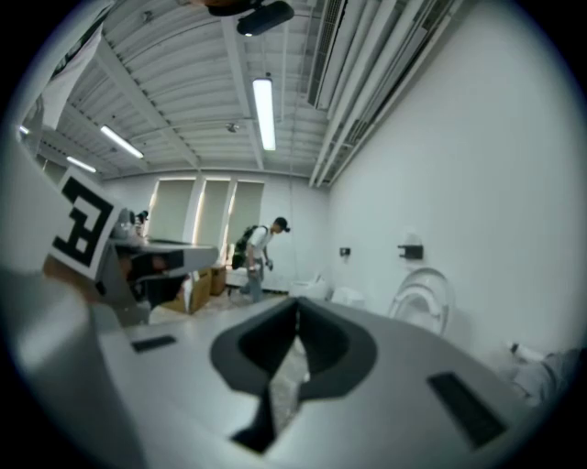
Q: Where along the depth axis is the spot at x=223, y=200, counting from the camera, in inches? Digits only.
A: 117.6
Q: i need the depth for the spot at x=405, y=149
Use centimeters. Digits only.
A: 90.6
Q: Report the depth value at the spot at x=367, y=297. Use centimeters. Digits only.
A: 128.8
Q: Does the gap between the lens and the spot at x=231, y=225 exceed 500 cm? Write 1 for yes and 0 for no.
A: 0
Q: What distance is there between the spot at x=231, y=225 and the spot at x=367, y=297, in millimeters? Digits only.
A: 2862
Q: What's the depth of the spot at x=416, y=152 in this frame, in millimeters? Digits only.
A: 791
